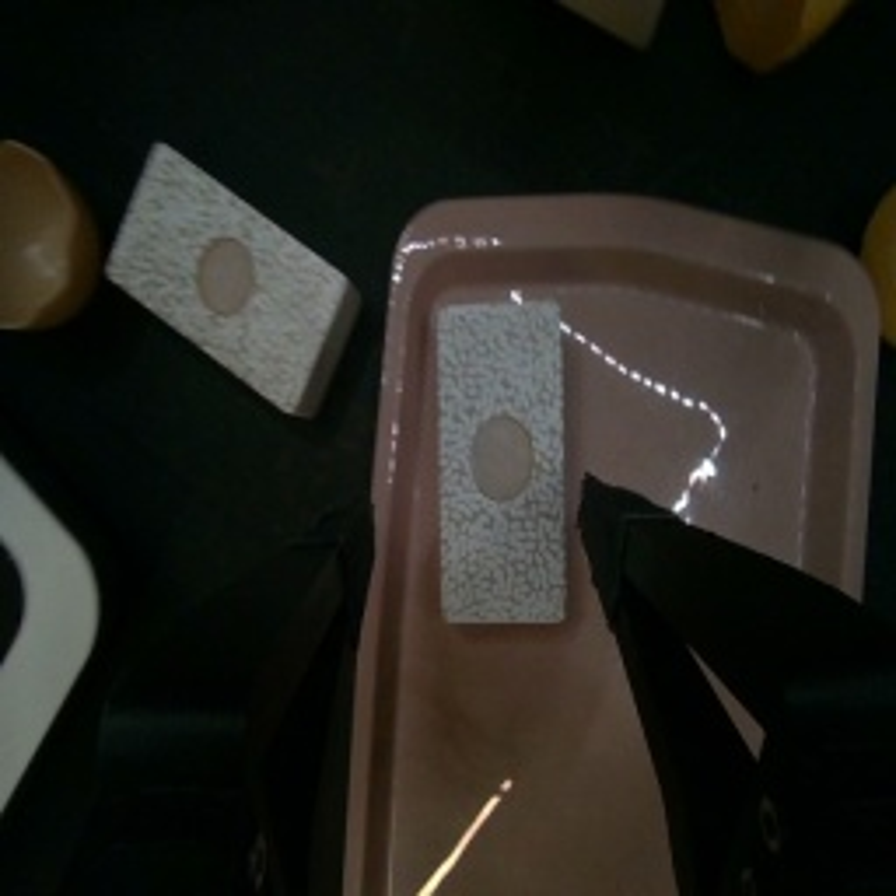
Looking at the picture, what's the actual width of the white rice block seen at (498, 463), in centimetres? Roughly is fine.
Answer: Roughly 3 centimetres
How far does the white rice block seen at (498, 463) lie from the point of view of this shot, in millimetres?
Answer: Roughly 159 millimetres
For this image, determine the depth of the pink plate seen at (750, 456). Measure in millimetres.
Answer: Roughly 171 millimetres
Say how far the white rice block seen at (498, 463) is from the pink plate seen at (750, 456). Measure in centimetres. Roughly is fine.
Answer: Roughly 8 centimetres
